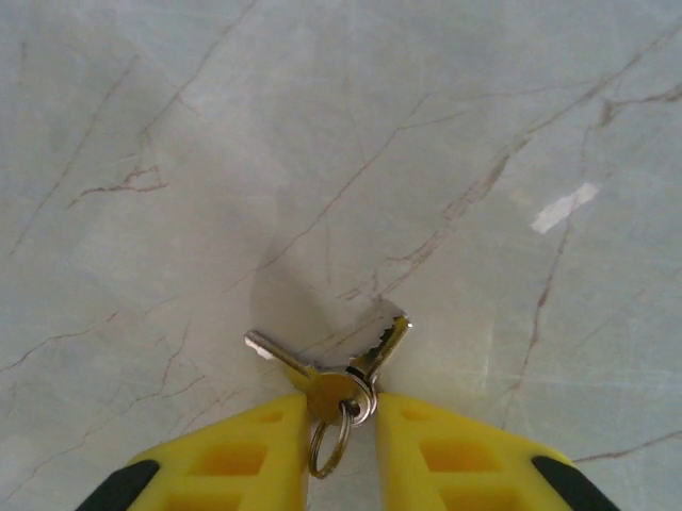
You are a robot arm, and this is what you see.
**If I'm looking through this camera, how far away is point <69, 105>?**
Somewhere near 2.9 inches.

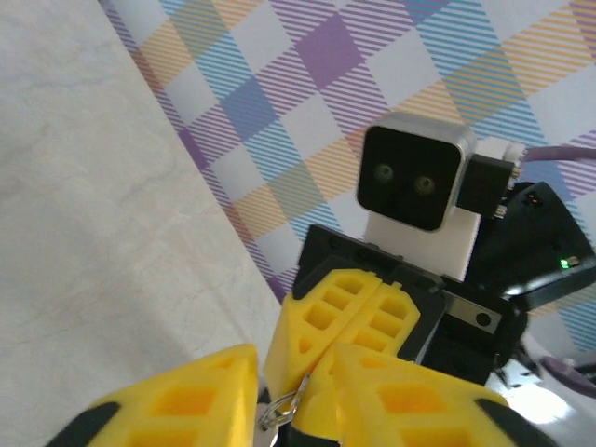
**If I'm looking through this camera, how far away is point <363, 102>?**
Somewhere near 24.2 inches.

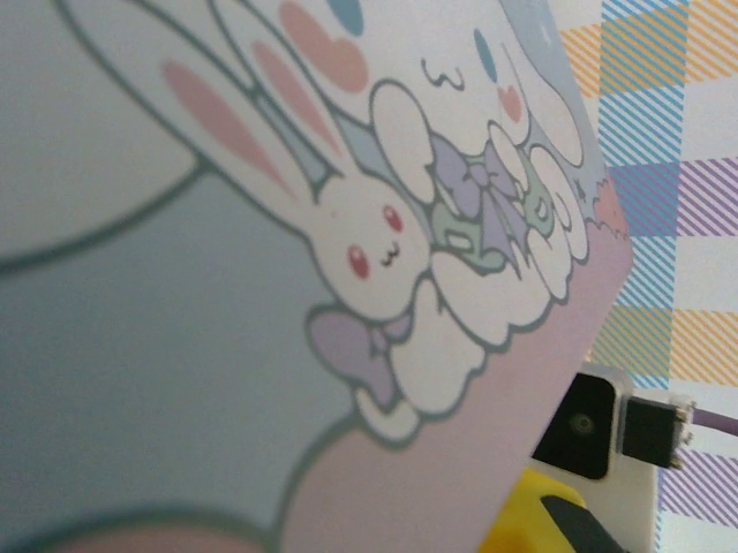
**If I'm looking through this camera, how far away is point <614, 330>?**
Somewhere near 22.9 inches.

